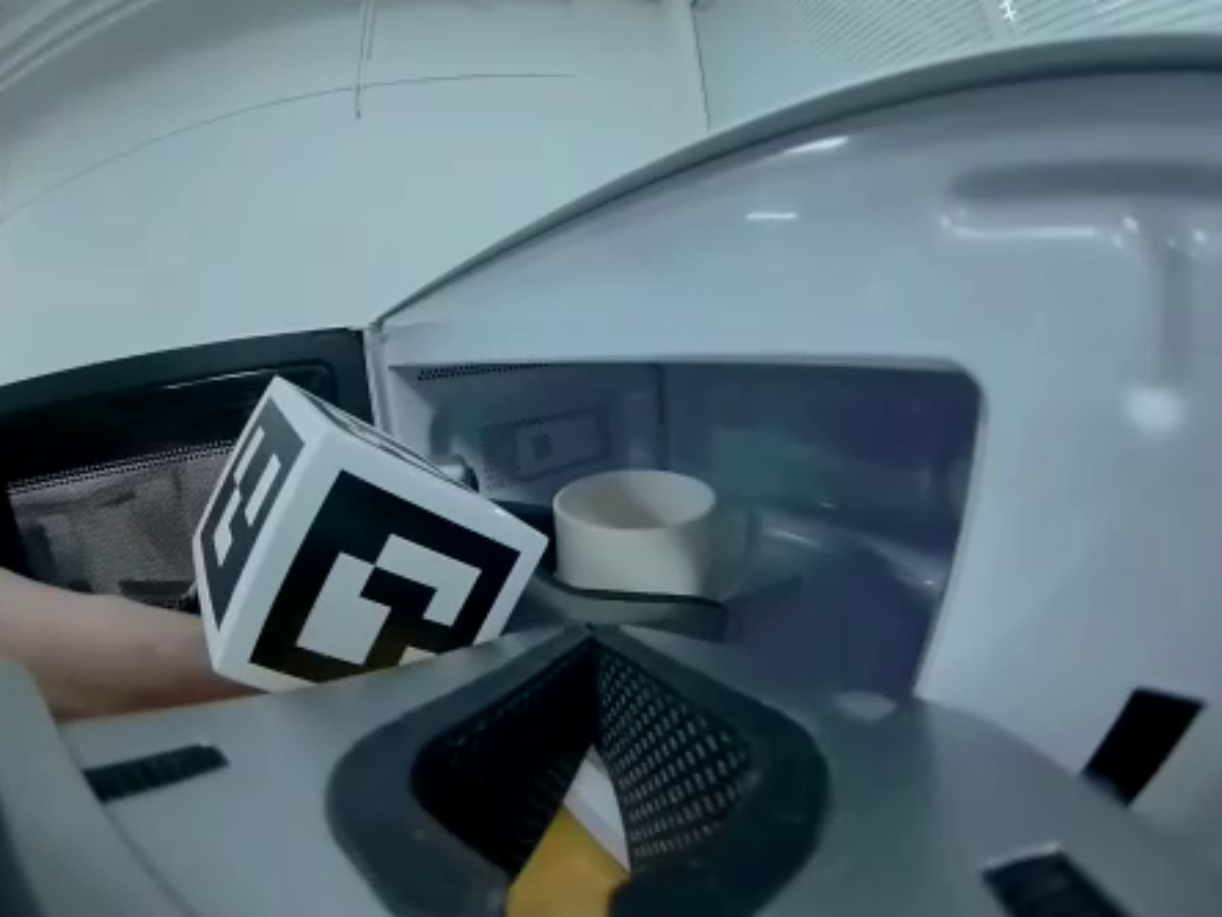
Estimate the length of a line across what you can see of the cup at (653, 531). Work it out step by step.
Actual size ≈ 7.4 cm
Opposite edges: (557, 531), (714, 531)
Size in the image = 714 - 557 = 157 px
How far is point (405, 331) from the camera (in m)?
0.206
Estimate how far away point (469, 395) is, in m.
0.306
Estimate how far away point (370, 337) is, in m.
0.254
